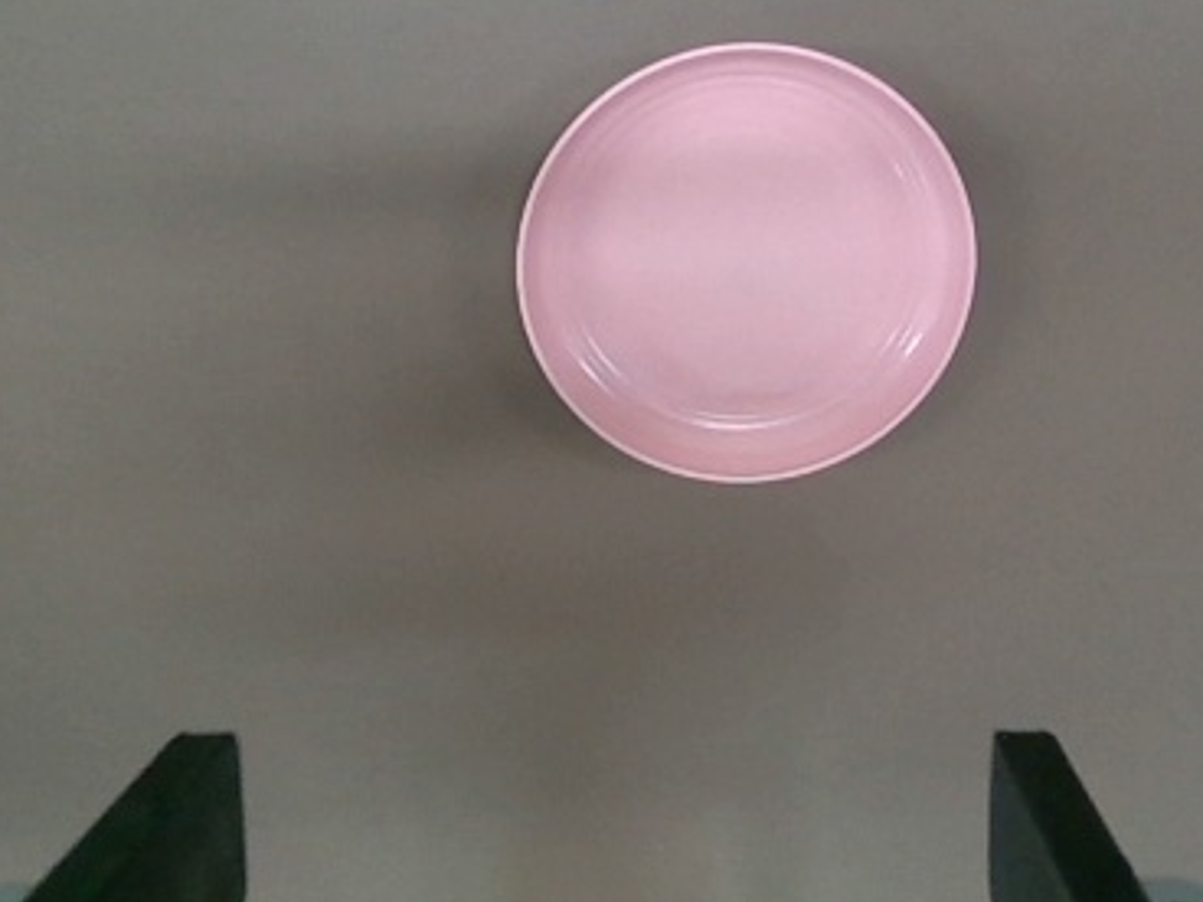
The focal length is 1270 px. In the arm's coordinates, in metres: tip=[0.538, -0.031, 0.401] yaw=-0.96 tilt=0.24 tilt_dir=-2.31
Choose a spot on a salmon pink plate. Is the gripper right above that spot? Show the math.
Salmon pink plate: at (750, 259)
Where the gripper would land: (621, 129)
Offset right in the image ≈ 0.055 m
Offset up in the image ≈ -0.061 m
Image right, in the arm's axes = (cos(yaw), sin(yaw)) = (cos(-0.96), sin(-0.96)) = (0.574, -0.819)
Image up, in the arm's axes = (-sin(yaw), cos(yaw)) = (0.819, 0.574)
Move = offset right * image right + offset up * image up = 0.055 * (0.574, -0.819) + (-0.061) * (0.819, 0.574) = (-0.018, -0.080) m
Target = tip + move = (0.538, -0.031) + (-0.018, -0.080) = (0.520, -0.111) m
Distance to move = sqrt((-0.018)^2 + (-0.080)^2) = 0.082 m
Lined up (within 0.02 m)? 0.082 >= 0.02, so no
